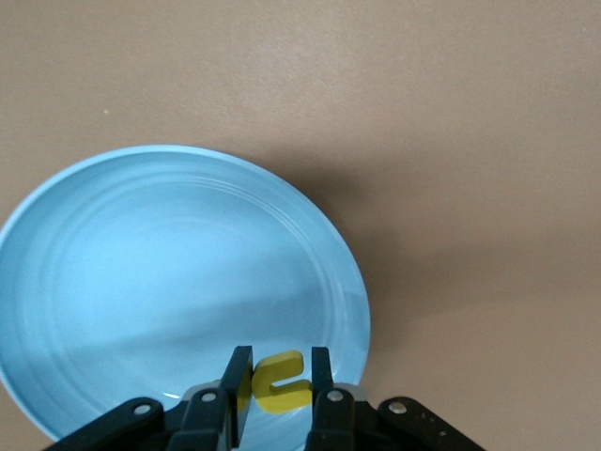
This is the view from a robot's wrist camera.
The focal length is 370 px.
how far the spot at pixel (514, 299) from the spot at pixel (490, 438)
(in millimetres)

It's about 103 mm.

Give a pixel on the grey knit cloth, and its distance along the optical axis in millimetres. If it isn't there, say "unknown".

unknown

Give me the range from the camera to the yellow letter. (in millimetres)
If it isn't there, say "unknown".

It's 141 mm away.

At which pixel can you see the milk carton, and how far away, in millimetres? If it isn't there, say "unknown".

unknown

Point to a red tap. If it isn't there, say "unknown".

unknown

